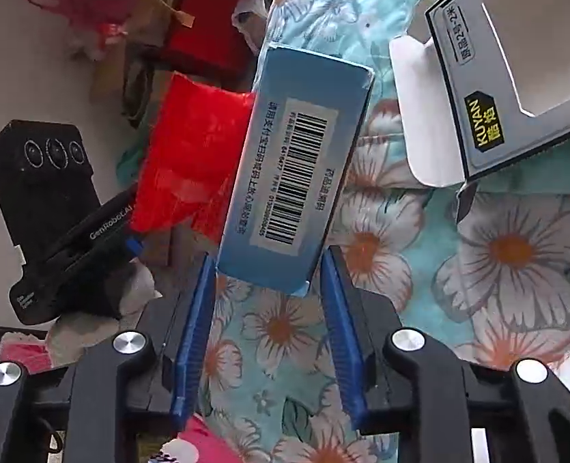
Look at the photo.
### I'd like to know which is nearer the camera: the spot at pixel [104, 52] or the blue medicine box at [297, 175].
The blue medicine box at [297, 175]

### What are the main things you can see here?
A barcoded box, an open carton, red plastic, a floral cloth and black grippers

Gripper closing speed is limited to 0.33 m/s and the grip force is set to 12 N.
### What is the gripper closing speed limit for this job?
0.33 m/s

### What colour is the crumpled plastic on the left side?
Red

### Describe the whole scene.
A black two-fingered gripper is positioned around a blue box with a barcode label, above a cloth printed with flowers. An open carton sits at the upper right and a piece of red plastic lies to the left. Another black gripper-like device is visible at the left edge.

